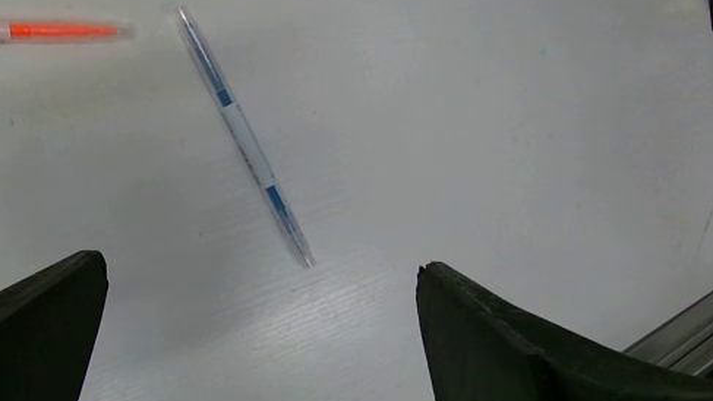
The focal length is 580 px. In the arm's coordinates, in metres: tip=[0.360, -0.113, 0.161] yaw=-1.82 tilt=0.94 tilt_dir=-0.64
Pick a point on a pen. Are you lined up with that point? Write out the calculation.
Pen: at (233, 116)
Where the gripper would land if lowered vertically: (131, 229)
Gap right in the image ≈ 0.050 m
Gap up in the image ≈ 0.057 m
Image right, in the arm's axes = (cos(yaw), sin(yaw)) = (cos(-1.82), sin(-1.82)) = (-0.247, -0.969)
Image up, in the arm's axes = (-sin(yaw), cos(yaw)) = (0.969, -0.247)
Move = gap right × image right + gap up × image up = 0.050 × (-0.247, -0.969) + 0.057 × (0.969, -0.247) = (0.043, -0.063) m
New position = tip + move = (0.360, -0.113) + (0.043, -0.063) = (0.403, -0.176) m
Distance to move = √(0.043² + (-0.063)²) = 0.076 m
Lined up (within 0.02 m)? 0.076 ≥ 0.02, so no
